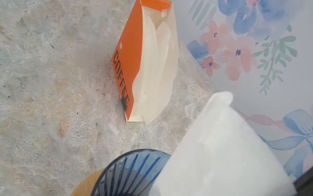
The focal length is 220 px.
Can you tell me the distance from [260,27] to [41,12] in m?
0.45

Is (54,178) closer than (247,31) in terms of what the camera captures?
Yes

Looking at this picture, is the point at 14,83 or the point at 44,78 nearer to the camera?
the point at 14,83

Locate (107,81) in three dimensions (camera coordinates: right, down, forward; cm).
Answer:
(-9.0, -2.7, 39.2)

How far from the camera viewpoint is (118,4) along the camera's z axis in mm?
510

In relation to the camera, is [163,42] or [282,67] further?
[282,67]

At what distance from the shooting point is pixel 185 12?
2.033 feet

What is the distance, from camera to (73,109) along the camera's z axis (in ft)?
1.07

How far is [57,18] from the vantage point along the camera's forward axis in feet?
1.29

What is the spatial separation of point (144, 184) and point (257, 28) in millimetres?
473

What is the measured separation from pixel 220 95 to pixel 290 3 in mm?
475

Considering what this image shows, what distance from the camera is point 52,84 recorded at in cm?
32.5

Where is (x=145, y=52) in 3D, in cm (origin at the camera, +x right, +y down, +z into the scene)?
(-2.0, -5.7, 32.0)

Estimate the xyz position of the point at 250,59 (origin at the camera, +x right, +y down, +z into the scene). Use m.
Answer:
(0.206, -0.076, 0.570)

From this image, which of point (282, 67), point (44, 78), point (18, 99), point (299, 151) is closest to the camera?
point (18, 99)

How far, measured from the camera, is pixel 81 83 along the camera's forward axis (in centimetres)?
35.7

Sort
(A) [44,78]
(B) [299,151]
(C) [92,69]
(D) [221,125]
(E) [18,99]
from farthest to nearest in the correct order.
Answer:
1. (B) [299,151]
2. (C) [92,69]
3. (A) [44,78]
4. (E) [18,99]
5. (D) [221,125]

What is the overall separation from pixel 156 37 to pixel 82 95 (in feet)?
0.46

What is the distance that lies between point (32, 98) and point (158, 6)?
22.5 cm

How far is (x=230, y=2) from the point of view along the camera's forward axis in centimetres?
55.9

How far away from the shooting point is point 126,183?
6.60 inches

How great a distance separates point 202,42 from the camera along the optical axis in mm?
621

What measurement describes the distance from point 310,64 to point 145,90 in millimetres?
360
